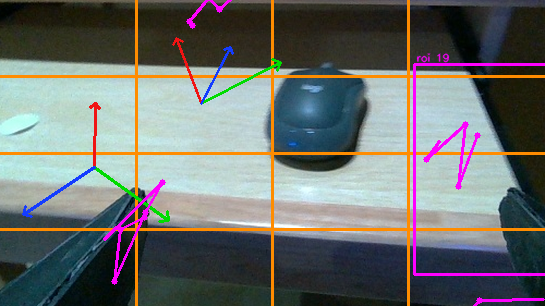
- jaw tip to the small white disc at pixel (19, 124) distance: 301 millimetres
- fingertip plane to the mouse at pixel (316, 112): 147 millimetres
